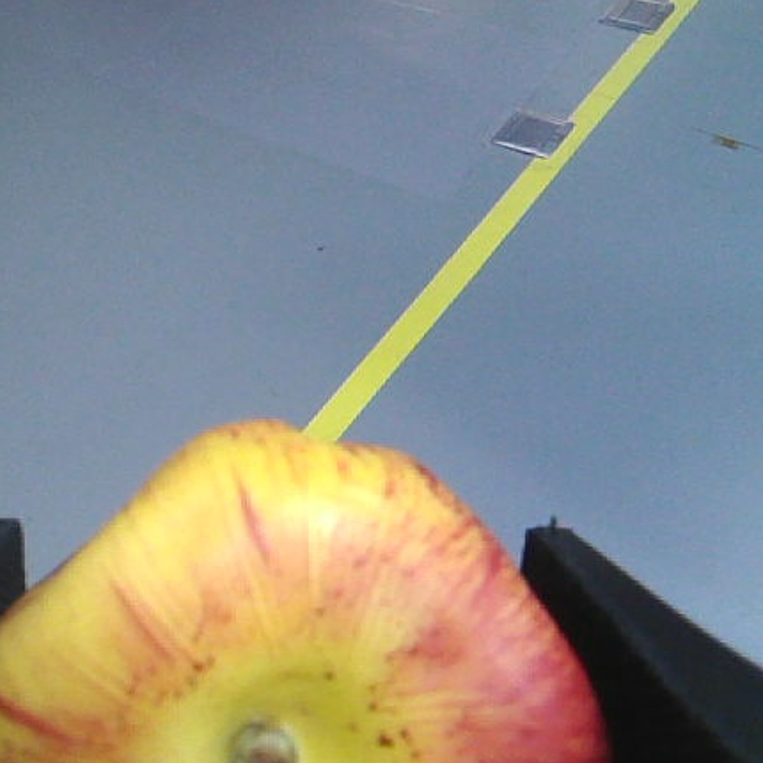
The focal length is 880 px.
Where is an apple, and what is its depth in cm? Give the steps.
Pixel: (293, 636)
Endpoints: (0, 621), (550, 621)
Apparent size = 550 - 0 = 550 px
Real size ≈ 5.9 cm
Distance from the camera = focal length · real size / apparent size = 880 · 5.9 / 550 = 9.4 cm
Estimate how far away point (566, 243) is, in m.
1.492
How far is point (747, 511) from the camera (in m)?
1.146
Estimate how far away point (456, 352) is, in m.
1.383
